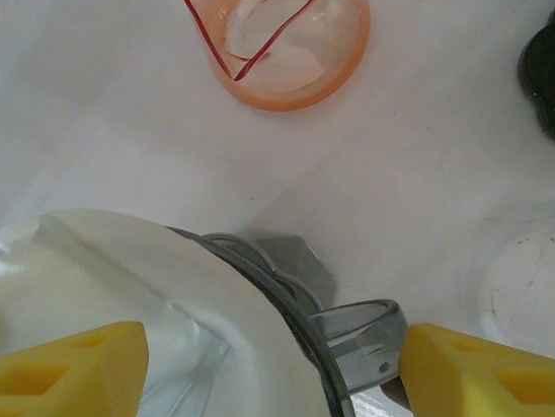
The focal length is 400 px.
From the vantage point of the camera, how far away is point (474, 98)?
0.775 feet

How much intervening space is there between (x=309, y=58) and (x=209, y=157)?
9.3cm

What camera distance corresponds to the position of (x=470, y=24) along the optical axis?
0.237 m

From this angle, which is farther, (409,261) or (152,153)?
(152,153)

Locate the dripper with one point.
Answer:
(359, 324)

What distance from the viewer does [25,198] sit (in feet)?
0.989

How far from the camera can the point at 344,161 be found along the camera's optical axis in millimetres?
252

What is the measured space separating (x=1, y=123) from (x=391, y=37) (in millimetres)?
299

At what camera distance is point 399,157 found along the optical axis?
245 mm

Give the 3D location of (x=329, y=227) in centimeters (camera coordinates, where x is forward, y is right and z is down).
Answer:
(25.3, 3.3, 1.2)

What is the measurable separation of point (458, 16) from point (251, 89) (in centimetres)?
13.4

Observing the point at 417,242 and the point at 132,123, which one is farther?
the point at 132,123

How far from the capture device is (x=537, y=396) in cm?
6.9

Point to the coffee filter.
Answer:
[131, 271]

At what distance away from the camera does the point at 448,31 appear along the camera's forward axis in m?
0.240

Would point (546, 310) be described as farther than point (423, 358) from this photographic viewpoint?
Yes

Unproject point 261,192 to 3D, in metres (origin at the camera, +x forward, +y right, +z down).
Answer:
(0.263, -0.010, -0.011)

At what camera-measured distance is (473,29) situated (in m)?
0.237

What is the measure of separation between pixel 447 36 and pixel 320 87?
0.082m
